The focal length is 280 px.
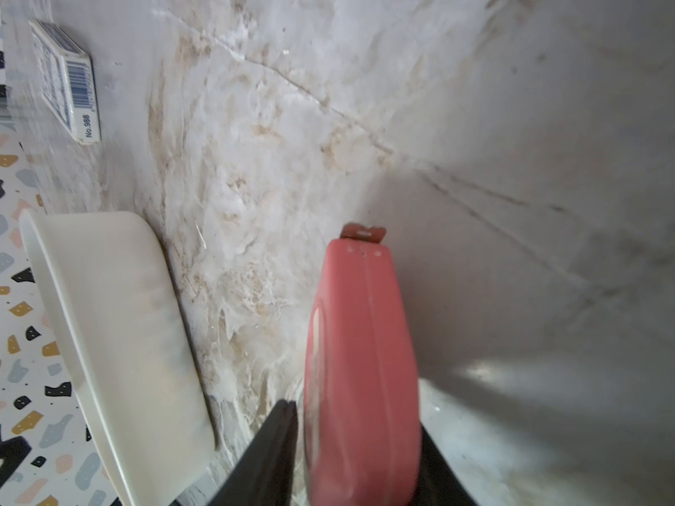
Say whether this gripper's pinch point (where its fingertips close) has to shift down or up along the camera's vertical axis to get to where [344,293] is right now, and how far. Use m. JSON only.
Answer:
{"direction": "up", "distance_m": 0.040}

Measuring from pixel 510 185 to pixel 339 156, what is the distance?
5.5cm

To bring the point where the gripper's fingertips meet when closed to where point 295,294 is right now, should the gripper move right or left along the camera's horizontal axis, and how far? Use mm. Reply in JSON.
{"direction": "left", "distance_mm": 22}

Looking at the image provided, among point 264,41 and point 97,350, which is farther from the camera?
point 97,350

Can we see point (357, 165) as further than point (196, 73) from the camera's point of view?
No

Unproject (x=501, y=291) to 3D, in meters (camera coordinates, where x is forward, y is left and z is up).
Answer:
(0.077, -0.045, -0.010)

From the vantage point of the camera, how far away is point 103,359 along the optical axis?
17.5 cm

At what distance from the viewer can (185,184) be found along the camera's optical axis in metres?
0.18

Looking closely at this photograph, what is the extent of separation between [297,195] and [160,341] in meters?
0.16

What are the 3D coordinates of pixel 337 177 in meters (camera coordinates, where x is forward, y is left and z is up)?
(0.104, 0.000, 0.026)

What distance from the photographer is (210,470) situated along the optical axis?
0.29 m

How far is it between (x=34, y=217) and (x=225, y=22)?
162 millimetres

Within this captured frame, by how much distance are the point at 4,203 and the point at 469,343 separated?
0.89 metres

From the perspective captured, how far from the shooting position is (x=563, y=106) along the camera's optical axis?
0.199 ft

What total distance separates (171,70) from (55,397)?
0.76m

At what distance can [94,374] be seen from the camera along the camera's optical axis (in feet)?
0.56

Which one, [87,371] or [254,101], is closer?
[254,101]

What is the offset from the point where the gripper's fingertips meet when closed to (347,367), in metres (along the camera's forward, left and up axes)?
(-0.032, 0.000, 0.026)

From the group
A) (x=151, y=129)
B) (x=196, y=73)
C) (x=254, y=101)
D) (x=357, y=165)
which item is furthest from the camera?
(x=151, y=129)

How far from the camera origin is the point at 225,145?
0.470 feet

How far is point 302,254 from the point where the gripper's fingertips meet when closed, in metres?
0.06

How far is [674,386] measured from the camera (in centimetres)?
6.0

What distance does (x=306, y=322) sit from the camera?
135mm

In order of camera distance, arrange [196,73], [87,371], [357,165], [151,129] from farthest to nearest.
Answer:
[151,129]
[87,371]
[196,73]
[357,165]

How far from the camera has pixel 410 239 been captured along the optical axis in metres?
0.09

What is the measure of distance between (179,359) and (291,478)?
162 millimetres

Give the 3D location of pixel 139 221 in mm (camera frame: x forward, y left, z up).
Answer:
(215, 148, 22)
